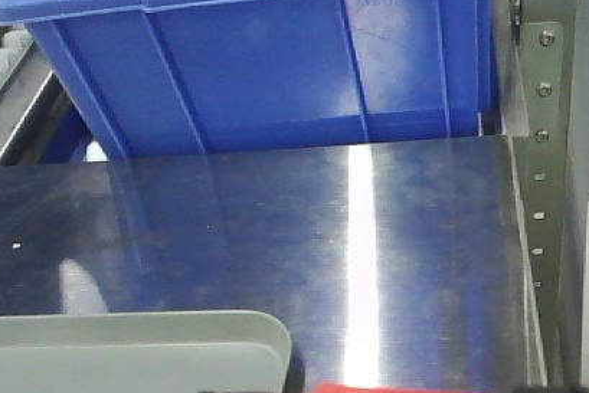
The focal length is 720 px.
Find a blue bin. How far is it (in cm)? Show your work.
Location: (342, 32)
Edge pixels: (36, 41), (490, 41)
Size in the image = 490 - 36 = 454 px
Physical size ≈ 31.7 cm
Depth = focal length × physical size / size in the image = 720 × 31.7 / 454 = 50.3 cm
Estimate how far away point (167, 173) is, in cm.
55.3
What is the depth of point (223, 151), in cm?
57.1
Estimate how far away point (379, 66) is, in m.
0.510
